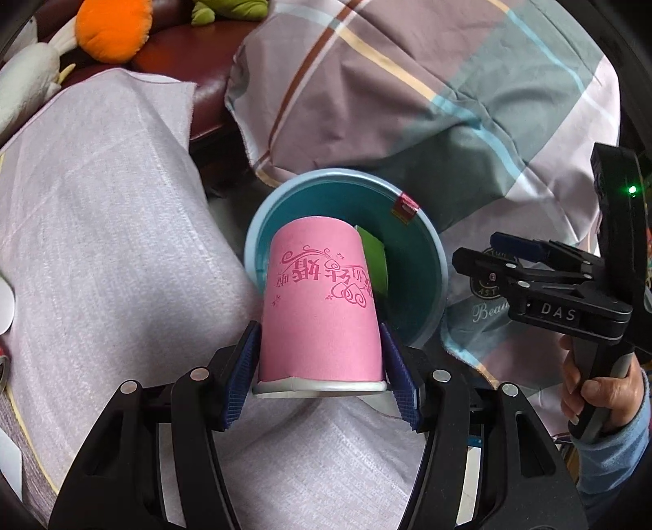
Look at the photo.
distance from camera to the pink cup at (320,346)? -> I'd say 3.3 inches.
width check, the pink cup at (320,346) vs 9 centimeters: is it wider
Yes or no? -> no
